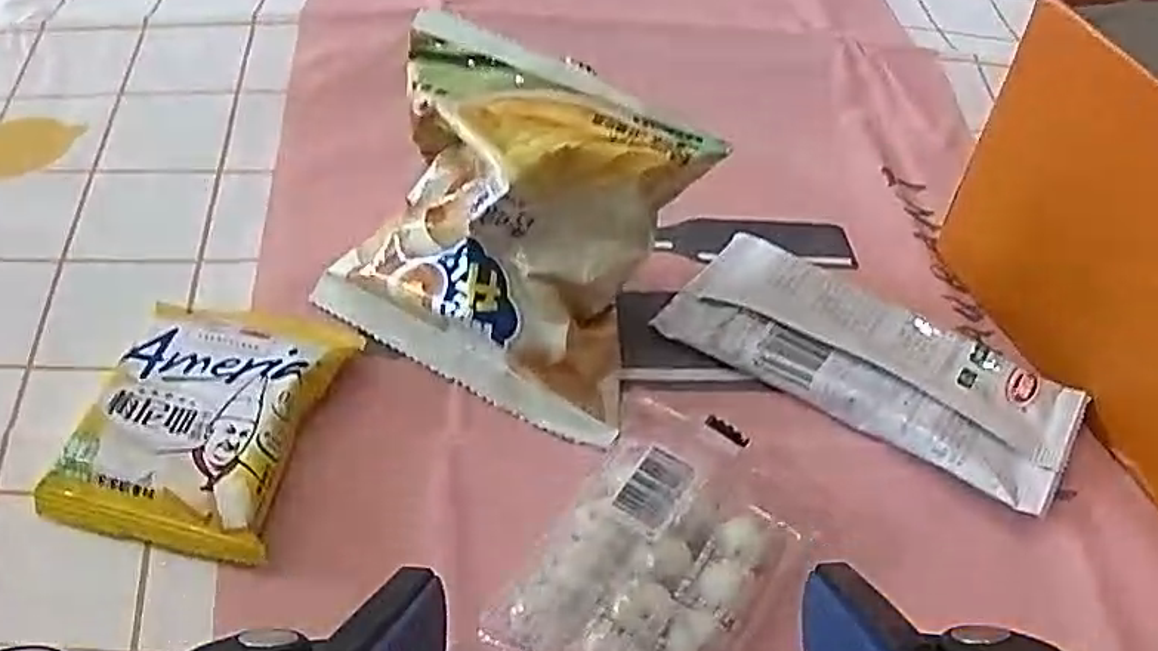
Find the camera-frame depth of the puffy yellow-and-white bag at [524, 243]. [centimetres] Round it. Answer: The puffy yellow-and-white bag at [524, 243] sits about 31 cm away.
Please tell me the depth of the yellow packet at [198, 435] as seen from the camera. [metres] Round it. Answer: That's 0.28 m.
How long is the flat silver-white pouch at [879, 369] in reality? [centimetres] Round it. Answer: Best guess, 14 cm.
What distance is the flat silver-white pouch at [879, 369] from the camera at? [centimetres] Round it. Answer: The depth is 34 cm.
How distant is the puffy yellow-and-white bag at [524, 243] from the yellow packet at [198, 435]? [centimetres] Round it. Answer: Looks like 11 cm.
